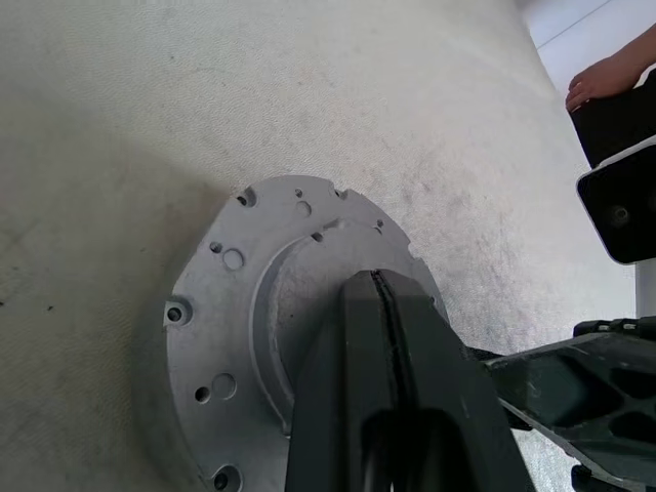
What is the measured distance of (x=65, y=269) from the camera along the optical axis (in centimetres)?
9.7

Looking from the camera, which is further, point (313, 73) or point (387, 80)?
point (387, 80)

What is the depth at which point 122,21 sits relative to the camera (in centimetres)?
12.9

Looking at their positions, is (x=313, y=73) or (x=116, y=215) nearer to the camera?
(x=116, y=215)

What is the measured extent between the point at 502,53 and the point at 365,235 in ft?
1.281

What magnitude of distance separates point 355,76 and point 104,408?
0.613ft

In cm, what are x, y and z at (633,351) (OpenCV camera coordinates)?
(7.3, 2.4, 9.3)

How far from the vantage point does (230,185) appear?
0.441 ft

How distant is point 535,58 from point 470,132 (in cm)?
45.8

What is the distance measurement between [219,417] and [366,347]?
0.035 m

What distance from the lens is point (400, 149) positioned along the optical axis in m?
0.218

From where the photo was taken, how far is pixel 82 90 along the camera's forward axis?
4.42 inches

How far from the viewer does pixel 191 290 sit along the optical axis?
85 millimetres

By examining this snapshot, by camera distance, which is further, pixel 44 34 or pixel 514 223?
pixel 514 223

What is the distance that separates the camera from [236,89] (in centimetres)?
15.2

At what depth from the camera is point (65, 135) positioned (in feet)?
0.344

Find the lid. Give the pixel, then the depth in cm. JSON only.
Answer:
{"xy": [235, 297], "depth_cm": 9.0}

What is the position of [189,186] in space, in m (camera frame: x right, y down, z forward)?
(-0.042, -0.019, 0.124)
